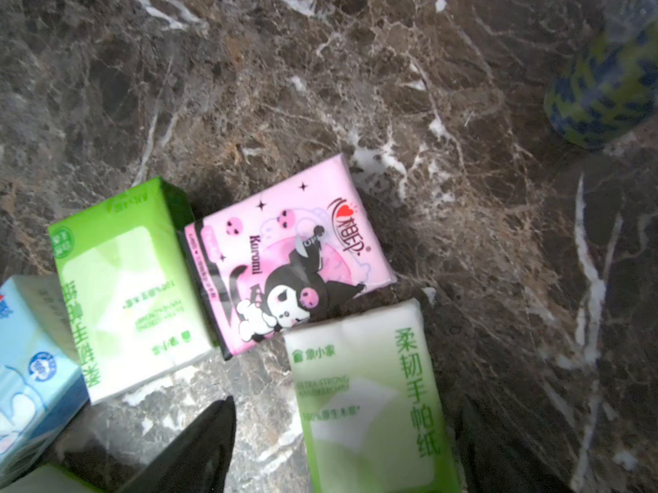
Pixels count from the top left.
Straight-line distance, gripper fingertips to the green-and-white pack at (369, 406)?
0.009 m

